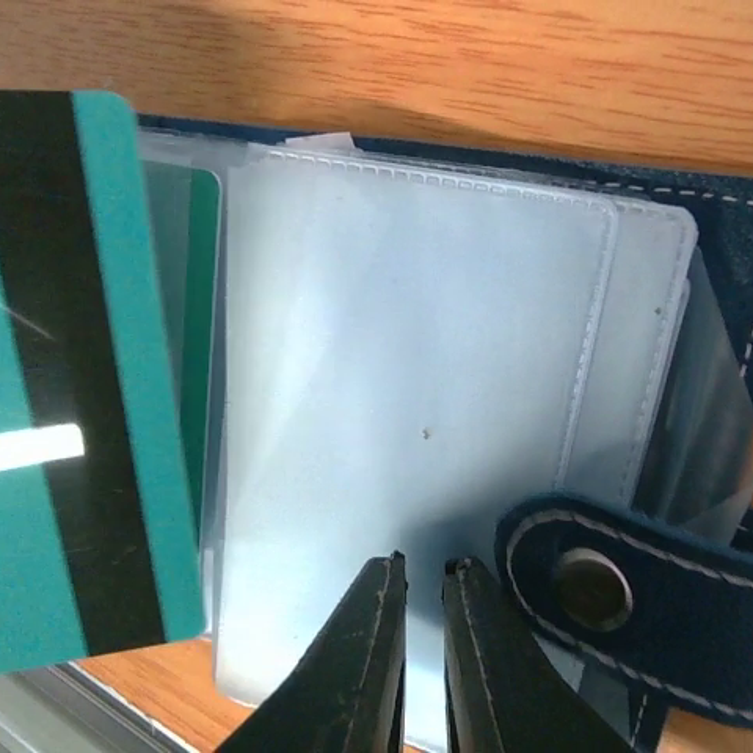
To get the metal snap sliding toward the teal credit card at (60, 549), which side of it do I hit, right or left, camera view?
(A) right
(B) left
(A)
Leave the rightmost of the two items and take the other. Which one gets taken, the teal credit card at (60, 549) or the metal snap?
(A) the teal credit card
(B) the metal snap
(A)
